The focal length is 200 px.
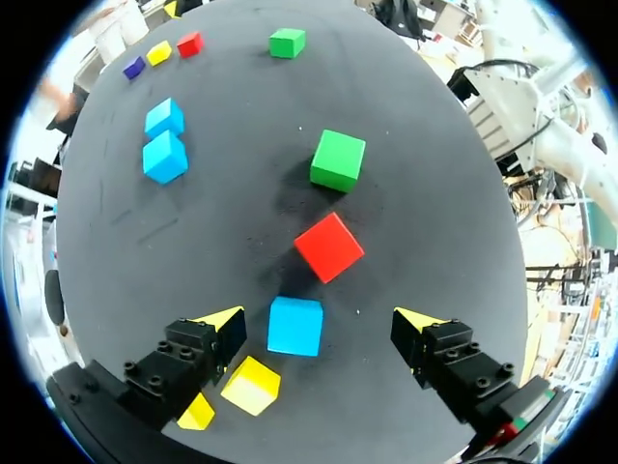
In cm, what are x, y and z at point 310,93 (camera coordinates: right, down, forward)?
(-0.7, -13.5, 15.7)

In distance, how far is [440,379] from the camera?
0.161 ft

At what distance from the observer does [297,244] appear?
0.367 ft

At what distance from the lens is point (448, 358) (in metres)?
0.052

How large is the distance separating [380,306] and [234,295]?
10.7 centimetres

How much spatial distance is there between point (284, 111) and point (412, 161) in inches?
4.74

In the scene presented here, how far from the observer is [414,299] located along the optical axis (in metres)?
0.141

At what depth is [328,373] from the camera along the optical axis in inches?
5.12

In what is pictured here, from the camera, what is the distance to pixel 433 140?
16.0cm

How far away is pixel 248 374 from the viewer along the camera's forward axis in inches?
4.20

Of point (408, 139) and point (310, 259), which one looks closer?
point (310, 259)

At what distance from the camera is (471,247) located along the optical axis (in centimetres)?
14.9

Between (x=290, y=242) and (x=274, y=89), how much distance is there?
14.8 centimetres

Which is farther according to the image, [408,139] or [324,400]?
[408,139]

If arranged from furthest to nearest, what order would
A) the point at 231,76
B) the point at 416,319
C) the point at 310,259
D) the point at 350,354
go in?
the point at 231,76, the point at 350,354, the point at 310,259, the point at 416,319

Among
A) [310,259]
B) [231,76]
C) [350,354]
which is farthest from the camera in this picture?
[231,76]

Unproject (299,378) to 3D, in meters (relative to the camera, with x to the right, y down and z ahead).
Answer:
(-0.014, 0.109, 0.128)

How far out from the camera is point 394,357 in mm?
134

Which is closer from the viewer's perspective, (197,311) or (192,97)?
(197,311)

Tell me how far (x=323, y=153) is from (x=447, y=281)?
141 mm

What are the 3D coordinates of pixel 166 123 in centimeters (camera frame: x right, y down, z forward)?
(-13.4, -10.0, 12.1)

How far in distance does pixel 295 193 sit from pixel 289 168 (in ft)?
0.069

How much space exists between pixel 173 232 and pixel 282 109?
14.0cm
